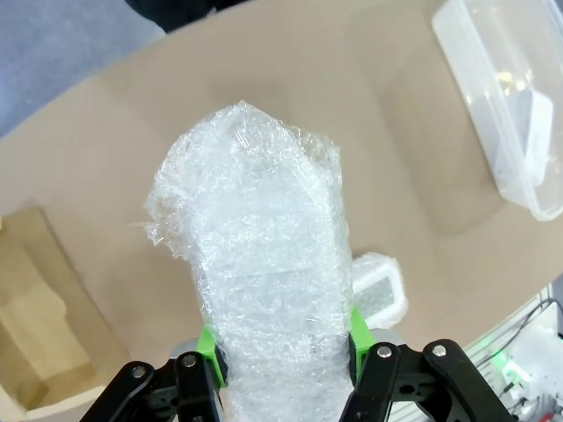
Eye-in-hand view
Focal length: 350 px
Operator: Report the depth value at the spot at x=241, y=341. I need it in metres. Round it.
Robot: Roughly 0.11 metres from the viewpoint.
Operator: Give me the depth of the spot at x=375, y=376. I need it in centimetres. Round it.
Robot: It's about 9 centimetres away.
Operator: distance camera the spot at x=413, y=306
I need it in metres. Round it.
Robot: That's 0.47 metres.
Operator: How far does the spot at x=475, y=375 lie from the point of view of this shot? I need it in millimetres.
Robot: Roughly 82 millimetres.
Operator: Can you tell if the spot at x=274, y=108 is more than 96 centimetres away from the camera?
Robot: no
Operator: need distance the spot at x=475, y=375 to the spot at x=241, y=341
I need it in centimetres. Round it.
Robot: Straight line: 8 centimetres.
